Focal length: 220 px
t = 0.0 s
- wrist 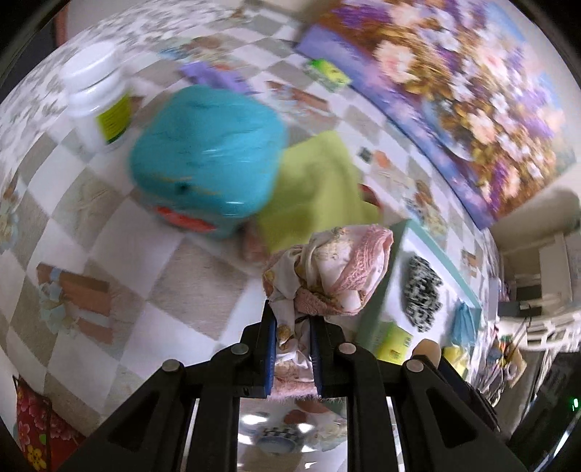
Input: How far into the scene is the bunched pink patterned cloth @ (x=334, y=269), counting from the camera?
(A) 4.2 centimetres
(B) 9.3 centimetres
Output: (B) 9.3 centimetres
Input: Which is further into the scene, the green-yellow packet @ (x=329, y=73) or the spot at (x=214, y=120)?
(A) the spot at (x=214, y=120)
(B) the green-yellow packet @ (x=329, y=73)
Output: (B) the green-yellow packet @ (x=329, y=73)
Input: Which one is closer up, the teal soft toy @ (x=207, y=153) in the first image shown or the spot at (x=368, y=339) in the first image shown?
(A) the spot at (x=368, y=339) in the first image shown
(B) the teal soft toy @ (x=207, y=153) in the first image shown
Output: (B) the teal soft toy @ (x=207, y=153) in the first image shown
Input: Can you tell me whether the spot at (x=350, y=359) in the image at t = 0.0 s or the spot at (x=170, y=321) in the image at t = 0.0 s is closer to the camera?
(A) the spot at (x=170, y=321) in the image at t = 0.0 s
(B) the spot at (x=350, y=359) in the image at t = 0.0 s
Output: (B) the spot at (x=350, y=359) in the image at t = 0.0 s
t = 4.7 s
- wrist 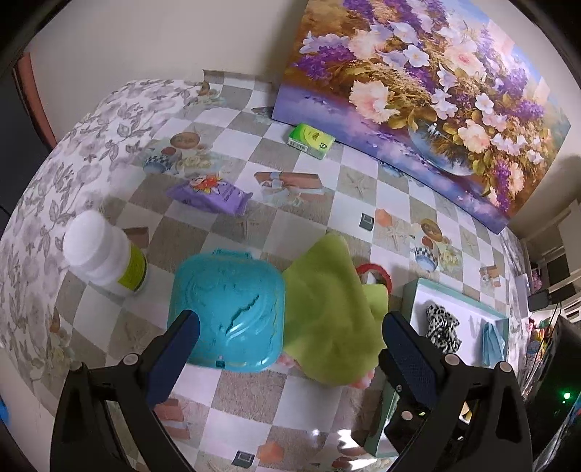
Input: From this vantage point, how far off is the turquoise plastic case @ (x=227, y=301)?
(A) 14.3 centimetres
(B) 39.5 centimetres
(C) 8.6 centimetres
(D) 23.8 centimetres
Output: (A) 14.3 centimetres
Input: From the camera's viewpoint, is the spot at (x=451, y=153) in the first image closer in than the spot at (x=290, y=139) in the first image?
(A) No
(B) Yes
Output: (A) No
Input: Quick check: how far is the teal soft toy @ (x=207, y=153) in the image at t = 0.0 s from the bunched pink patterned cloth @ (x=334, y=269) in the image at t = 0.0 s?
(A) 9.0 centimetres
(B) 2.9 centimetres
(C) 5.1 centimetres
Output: (A) 9.0 centimetres
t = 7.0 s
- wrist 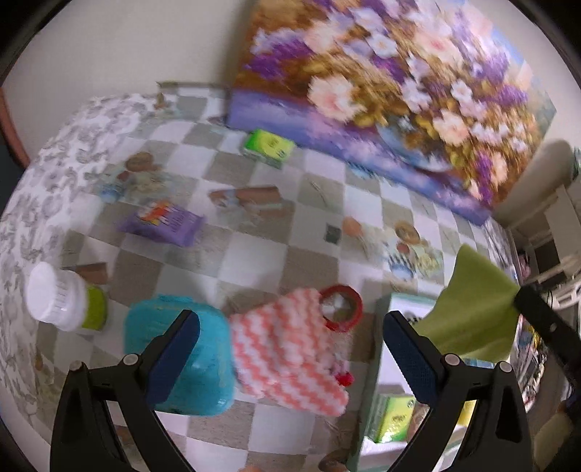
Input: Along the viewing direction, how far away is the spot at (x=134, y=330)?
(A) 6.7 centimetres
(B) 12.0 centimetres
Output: (B) 12.0 centimetres
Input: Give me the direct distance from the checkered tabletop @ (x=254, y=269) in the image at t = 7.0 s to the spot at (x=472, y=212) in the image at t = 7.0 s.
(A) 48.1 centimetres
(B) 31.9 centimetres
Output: (A) 48.1 centimetres
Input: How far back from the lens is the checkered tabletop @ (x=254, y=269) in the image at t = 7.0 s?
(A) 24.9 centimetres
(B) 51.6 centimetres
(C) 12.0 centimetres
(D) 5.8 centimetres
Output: (A) 24.9 centimetres
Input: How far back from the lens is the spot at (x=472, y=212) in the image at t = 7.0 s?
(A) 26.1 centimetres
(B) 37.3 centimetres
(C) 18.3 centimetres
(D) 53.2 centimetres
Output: (B) 37.3 centimetres
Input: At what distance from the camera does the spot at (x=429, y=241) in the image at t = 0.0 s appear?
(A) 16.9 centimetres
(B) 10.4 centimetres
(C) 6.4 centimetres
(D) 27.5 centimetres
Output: (D) 27.5 centimetres
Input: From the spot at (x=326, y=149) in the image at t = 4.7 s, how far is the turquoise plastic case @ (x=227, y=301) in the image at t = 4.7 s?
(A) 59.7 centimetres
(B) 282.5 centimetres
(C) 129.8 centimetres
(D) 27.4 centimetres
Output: (D) 27.4 centimetres
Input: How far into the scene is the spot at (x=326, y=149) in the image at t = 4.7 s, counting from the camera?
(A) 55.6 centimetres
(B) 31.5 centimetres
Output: (B) 31.5 centimetres
